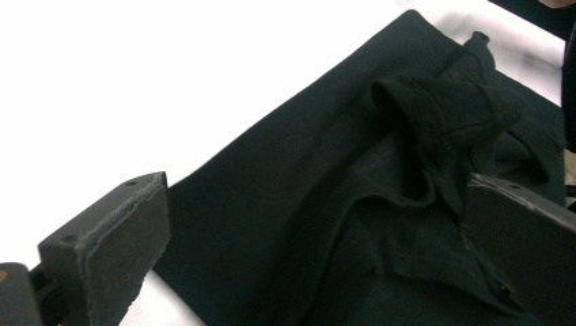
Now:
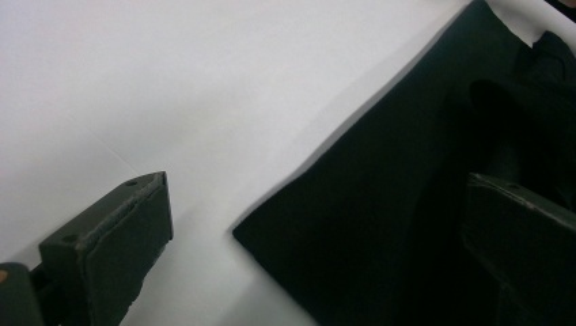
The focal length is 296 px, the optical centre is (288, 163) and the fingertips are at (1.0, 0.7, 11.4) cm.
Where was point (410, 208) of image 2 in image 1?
[297, 200]
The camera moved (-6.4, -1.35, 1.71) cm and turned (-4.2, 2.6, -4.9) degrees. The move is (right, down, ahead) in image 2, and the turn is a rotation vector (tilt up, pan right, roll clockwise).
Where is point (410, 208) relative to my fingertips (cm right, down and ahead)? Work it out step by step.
Same point in image 1: (297, 200)
Lens distortion: small
With the camera's turn undone = (297, 200) rotated by (4.2, -2.6, 4.9) degrees = (281, 178)
Shift in x = 281 − 410 = -129 px
Pixels from centre = 281 − 288 = -7 px
Depth = (focal length × move right − pixels from centre × move ahead) ÷ shift = (296 × (-6.4) − (-7) × 1.71) ÷ (-129) = (-1894.4 − (-11.97)) ÷ (-129) = -1882.43 ÷ (-129) = 14.6 cm
Right of the camera = (x − centre x) × depth ÷ focal length = (410 − 288) × 14.6 ÷ 296 = 6.0 cm
Down from the camera = (y − centre y) × depth ÷ focal length = (208 − 163) × 14.6 ÷ 296 = 2.2 cm
Offset = (right, down, depth) − fingertips = (6.0, 2.2, 14.6) − (1.0, 0.7, 11.4) = (5.0, 1.5, 3.2) cm
Between the fingers? no
